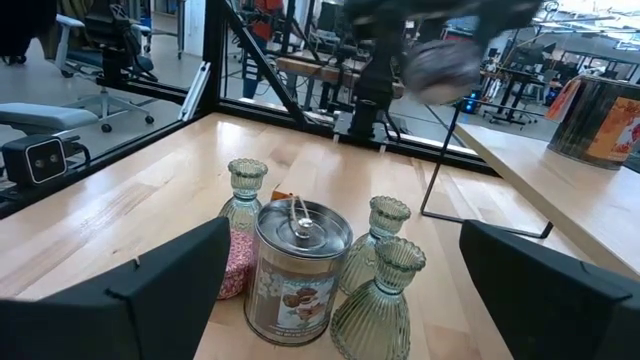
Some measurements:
Q1. How long do you think the silvery can is (inches)? Round it.
A1. 4 inches

Q2. Along the viewing direction, how far away is the silvery can (inches)? Round it.
A2. 9 inches

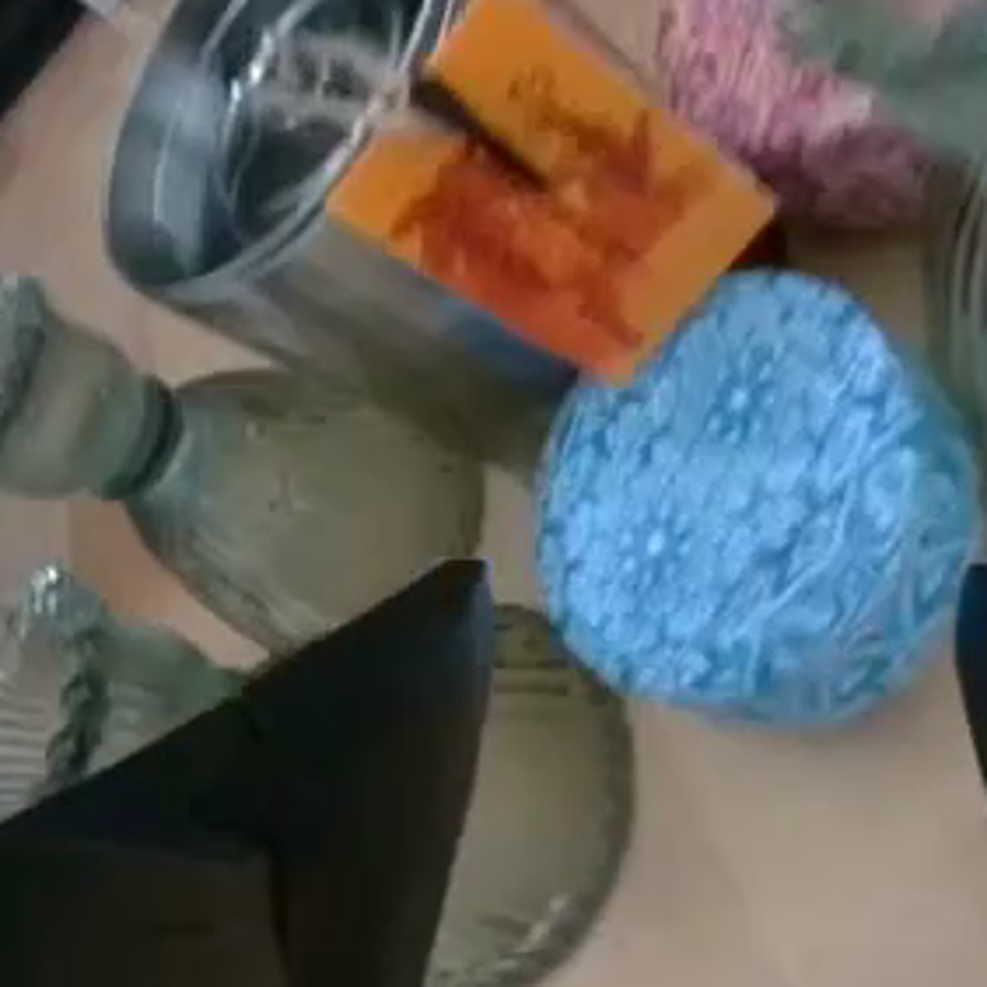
Q3. Along the viewing direction, how far away is the blue holder (inches)? Round it.
A3. 6 inches

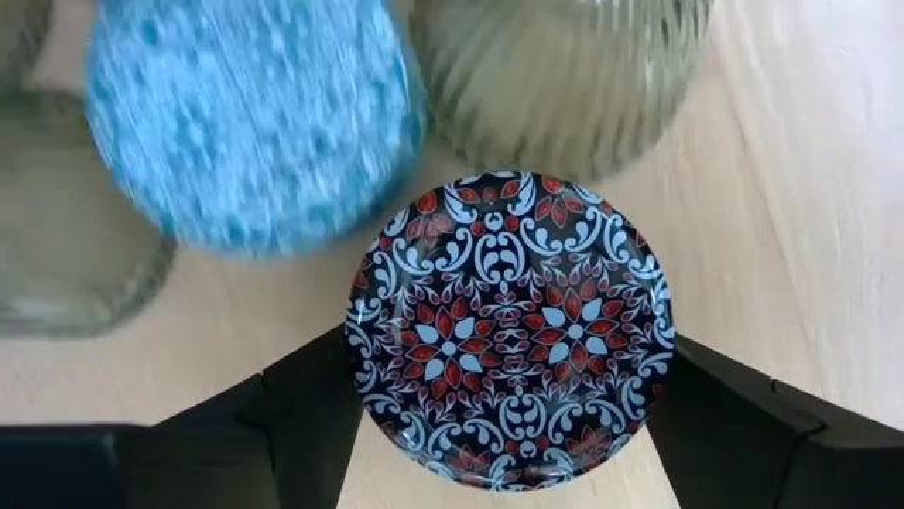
Q4. Along the viewing direction, how far away is the blue holder at (249, 120) (inches)? Round it.
A4. 3 inches

